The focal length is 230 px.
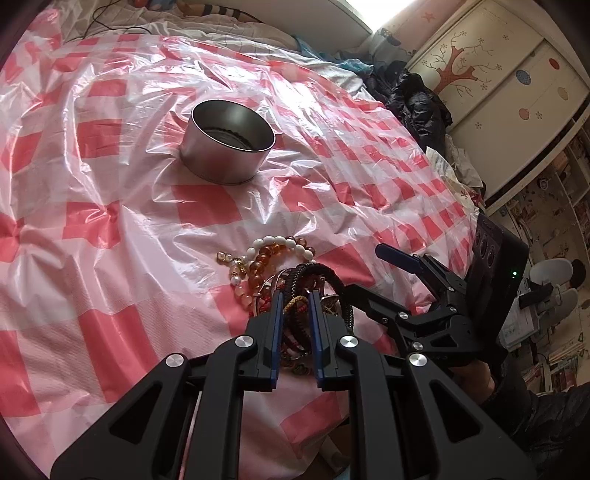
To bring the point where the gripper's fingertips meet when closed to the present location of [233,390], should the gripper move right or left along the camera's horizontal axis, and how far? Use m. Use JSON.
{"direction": "left", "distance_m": 0.017}

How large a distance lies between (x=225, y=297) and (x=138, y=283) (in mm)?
62

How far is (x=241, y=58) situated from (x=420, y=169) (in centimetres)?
66.7

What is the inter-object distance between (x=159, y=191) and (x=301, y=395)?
20.1 cm

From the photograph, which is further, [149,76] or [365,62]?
[365,62]

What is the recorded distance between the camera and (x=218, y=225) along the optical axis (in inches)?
7.36

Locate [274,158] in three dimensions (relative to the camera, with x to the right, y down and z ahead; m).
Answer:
(-0.025, -0.107, 0.286)

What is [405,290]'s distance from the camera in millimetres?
266

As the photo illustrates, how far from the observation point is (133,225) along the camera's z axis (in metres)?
0.142

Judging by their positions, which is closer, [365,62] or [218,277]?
[218,277]

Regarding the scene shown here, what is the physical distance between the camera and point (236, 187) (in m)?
0.227

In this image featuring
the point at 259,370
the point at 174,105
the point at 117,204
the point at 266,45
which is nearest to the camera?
the point at 259,370

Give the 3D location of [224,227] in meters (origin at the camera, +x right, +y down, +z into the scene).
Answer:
(-0.059, -0.011, 0.190)

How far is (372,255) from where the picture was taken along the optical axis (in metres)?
0.262

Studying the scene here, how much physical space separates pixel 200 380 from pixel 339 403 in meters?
0.145

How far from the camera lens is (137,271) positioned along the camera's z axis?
0.124 metres

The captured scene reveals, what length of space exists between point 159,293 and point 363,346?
0.120 m

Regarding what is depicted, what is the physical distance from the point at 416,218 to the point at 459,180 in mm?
992

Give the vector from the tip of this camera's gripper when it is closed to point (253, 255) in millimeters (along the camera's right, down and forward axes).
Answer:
(-32, -23, 54)

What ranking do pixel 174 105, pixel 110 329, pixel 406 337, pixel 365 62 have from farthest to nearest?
pixel 365 62 → pixel 174 105 → pixel 406 337 → pixel 110 329

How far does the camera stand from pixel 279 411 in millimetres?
121

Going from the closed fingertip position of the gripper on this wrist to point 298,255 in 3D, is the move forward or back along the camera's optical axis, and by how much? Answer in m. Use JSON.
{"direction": "forward", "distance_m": 0.080}

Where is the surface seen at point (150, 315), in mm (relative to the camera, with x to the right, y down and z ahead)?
(-85, 45, 111)

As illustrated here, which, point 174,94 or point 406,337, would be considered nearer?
point 406,337

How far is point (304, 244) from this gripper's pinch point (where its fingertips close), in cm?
9.7

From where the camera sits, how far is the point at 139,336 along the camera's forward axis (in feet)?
0.324

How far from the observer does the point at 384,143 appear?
65.0 centimetres
